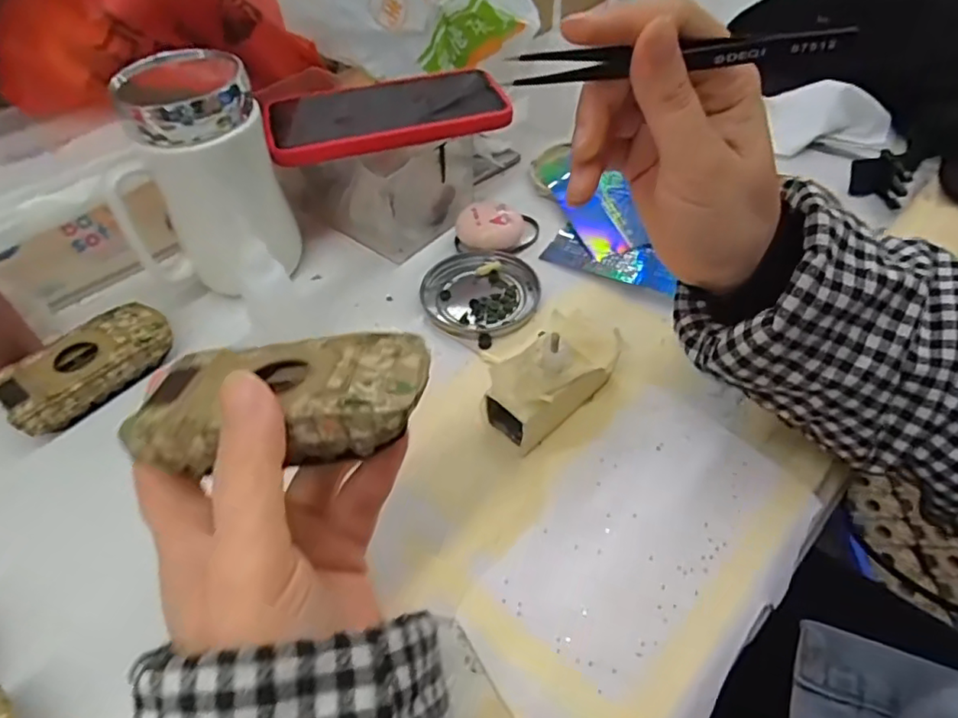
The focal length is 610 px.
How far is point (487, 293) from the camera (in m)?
0.410
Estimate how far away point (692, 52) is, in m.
0.224
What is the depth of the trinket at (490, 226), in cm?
44.6
